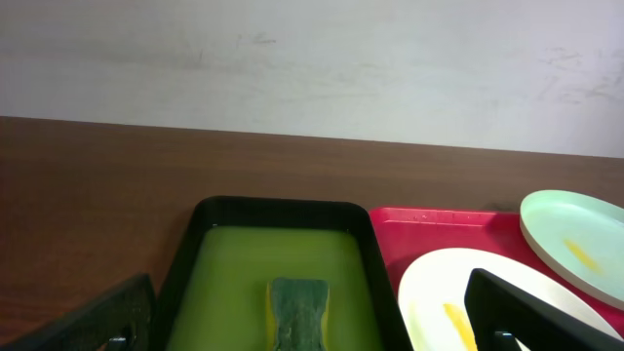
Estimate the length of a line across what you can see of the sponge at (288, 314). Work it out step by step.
Real span ≈ 4.8 cm
Opposite edges: (266, 314), (327, 314)
Span in pixels = 327 - 266 = 61 px
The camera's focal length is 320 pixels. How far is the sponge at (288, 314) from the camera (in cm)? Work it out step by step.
Distance = focal length × real span / span in pixels = 320 × 4.8 / 61 = 25.2 cm
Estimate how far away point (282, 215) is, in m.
0.367
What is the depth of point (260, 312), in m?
0.271
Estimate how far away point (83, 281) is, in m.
0.285
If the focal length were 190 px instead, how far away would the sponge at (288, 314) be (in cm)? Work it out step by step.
Distance = focal length × real span / span in pixels = 190 × 4.8 / 61 = 15.0 cm
